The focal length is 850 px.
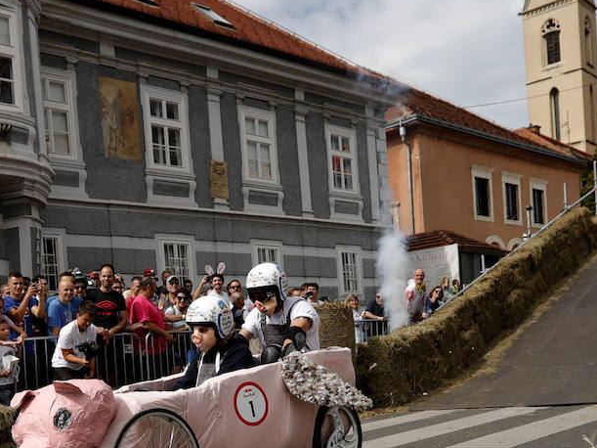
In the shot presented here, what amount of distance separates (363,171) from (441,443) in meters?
21.0

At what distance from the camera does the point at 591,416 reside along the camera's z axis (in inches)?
374

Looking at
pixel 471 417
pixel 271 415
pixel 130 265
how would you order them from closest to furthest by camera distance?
pixel 271 415 → pixel 471 417 → pixel 130 265

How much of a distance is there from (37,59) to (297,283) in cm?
1032

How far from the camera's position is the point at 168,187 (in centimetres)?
2304

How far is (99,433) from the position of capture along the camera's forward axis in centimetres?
548

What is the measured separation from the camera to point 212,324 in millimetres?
6813

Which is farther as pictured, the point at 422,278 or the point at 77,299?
the point at 422,278

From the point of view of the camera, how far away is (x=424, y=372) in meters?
13.5

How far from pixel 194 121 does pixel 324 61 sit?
6.34 metres

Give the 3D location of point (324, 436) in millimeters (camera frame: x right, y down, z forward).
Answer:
(223, 1810, 7077)

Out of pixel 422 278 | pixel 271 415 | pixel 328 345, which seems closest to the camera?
pixel 271 415

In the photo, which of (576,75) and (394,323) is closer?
(394,323)

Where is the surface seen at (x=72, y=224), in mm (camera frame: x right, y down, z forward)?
(-5485, 24, 20430)

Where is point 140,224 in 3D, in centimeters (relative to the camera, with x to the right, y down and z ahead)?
(-413, 3, 2199)

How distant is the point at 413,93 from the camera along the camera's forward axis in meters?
39.4

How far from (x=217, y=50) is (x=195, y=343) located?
18.5 m

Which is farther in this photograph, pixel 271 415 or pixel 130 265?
pixel 130 265

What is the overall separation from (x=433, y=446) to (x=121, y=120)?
51.8 feet

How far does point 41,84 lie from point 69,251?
400 cm

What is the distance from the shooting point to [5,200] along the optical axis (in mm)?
18046

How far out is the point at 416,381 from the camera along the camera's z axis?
525 inches

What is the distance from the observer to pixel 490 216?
40.0m
